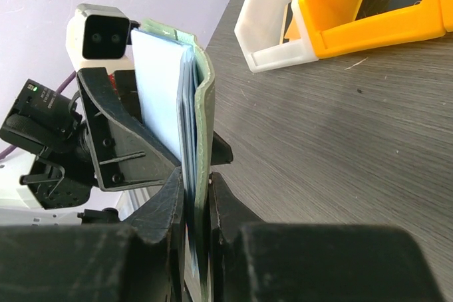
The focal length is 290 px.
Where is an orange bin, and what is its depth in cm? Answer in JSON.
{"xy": [344, 32], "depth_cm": 28.3}
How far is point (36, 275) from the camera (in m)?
0.031
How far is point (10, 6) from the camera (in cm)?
58.1
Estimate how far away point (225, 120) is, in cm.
50.0
